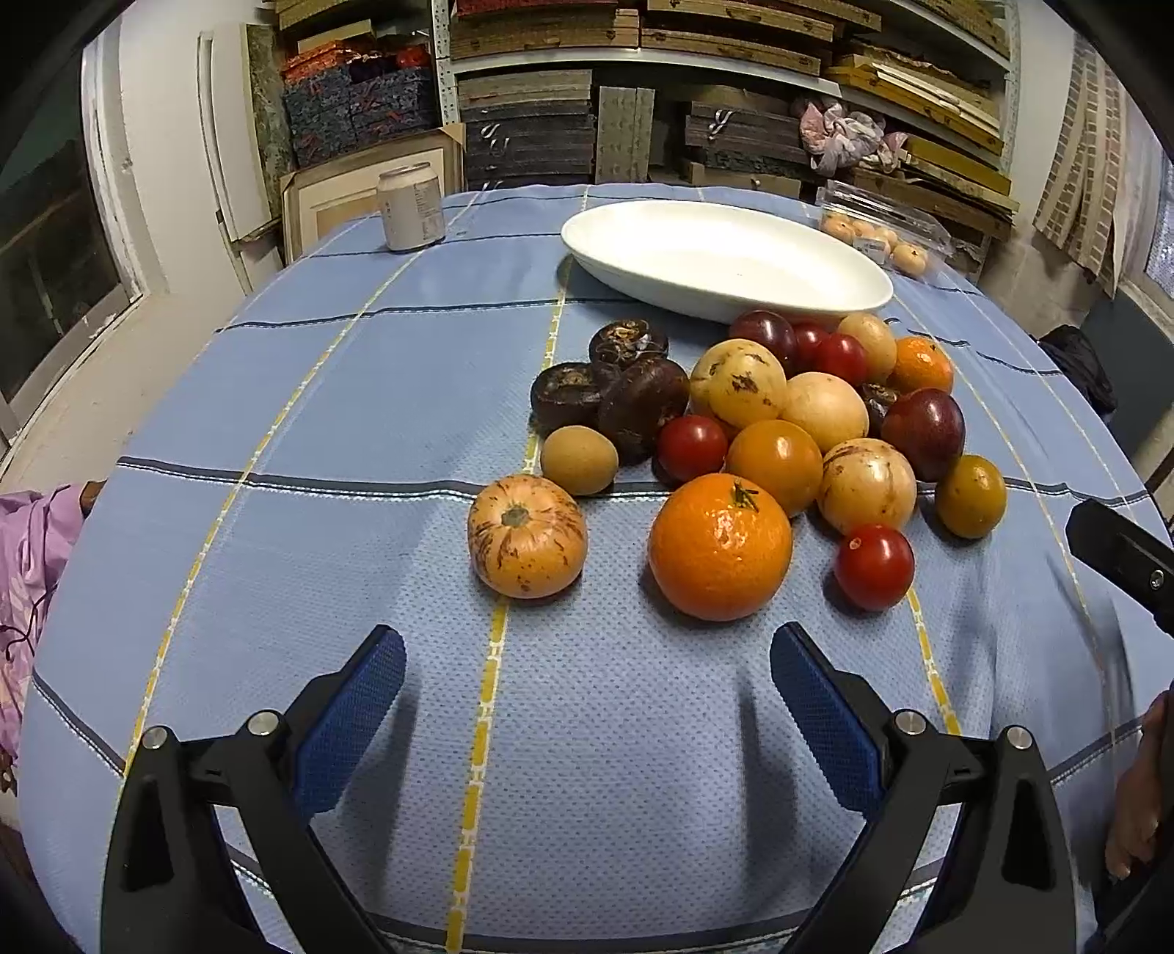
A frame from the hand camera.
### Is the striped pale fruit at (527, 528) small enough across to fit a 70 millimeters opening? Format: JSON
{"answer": true}

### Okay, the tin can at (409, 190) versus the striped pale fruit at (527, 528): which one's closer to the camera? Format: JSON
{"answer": "striped pale fruit"}

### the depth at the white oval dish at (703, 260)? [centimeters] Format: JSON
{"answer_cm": 32.9}

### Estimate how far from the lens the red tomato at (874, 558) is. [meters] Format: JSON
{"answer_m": 0.128}

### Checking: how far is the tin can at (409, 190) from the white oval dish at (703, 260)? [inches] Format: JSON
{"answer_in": 11.3}

